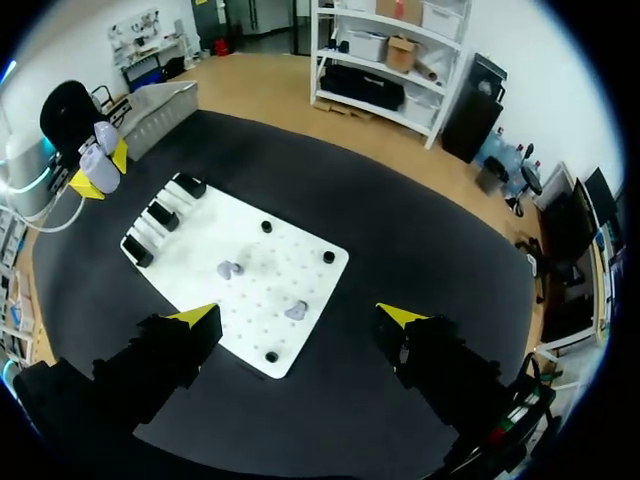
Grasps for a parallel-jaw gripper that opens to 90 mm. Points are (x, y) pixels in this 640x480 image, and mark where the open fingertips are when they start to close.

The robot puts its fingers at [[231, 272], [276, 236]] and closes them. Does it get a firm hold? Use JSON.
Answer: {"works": false, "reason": "finger_hits_object"}

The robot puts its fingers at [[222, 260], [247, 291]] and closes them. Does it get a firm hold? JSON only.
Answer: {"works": true}

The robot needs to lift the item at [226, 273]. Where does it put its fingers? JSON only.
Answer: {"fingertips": [[211, 285], [257, 264]]}

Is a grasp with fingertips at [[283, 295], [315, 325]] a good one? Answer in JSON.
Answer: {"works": true}

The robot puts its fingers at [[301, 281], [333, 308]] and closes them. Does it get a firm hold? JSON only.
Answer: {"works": false, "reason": "misses"}

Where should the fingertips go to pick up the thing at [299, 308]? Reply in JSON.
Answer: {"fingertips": [[287, 299], [308, 326]]}

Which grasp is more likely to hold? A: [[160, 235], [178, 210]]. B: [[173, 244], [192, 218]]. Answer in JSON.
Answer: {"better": "A", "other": "slips"}

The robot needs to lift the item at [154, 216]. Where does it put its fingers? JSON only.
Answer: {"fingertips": [[157, 232], [175, 208]]}

